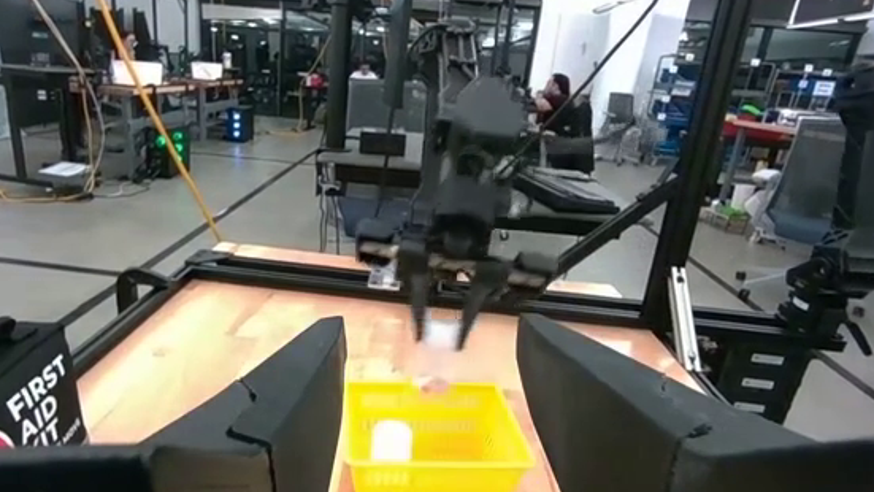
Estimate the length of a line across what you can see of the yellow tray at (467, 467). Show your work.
True span ≈ 15.8 cm
Opposite edges: (346, 444), (525, 444)
Span in the image = 525 − 346 = 179 px
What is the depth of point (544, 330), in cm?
9.5
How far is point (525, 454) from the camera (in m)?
0.417
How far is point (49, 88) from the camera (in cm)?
374.0
